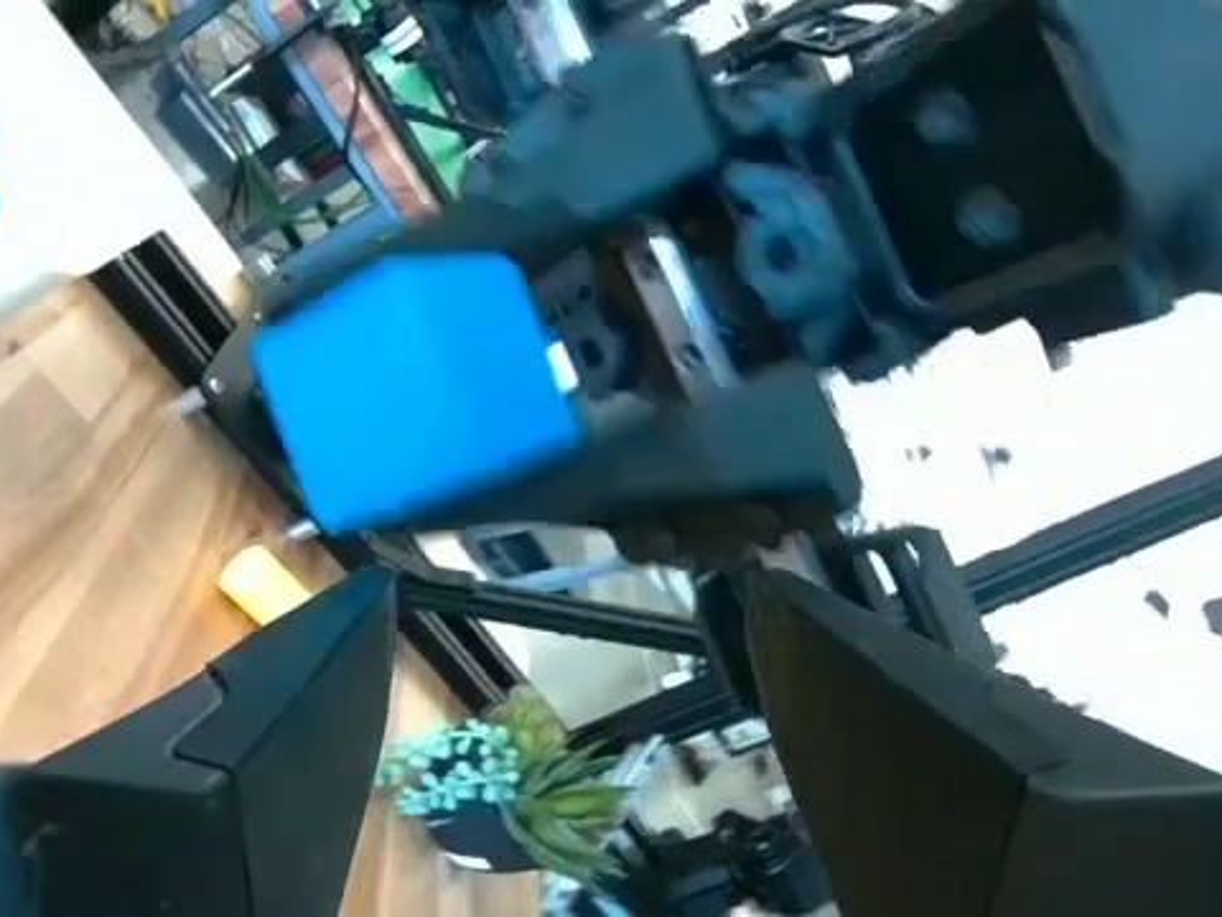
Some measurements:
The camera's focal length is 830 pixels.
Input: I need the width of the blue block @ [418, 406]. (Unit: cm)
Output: around 4.1 centimeters
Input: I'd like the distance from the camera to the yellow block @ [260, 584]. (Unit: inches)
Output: around 17.4 inches
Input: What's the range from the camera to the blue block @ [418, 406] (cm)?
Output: around 10.8 centimeters
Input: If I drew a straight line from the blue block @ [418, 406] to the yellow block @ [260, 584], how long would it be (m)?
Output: around 0.363 meters
